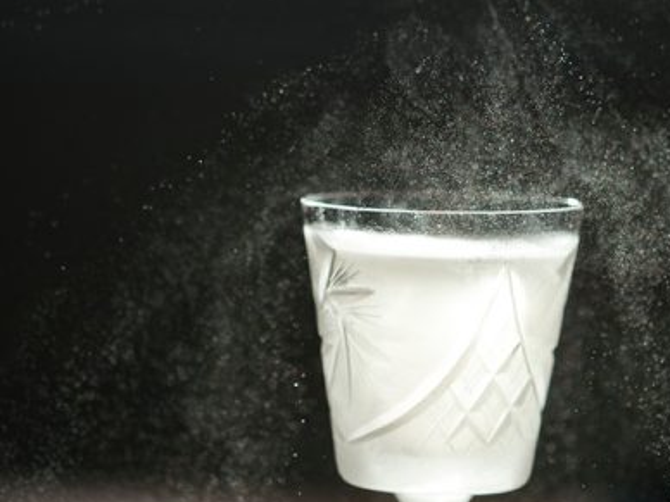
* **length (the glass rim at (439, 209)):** 73 millimetres
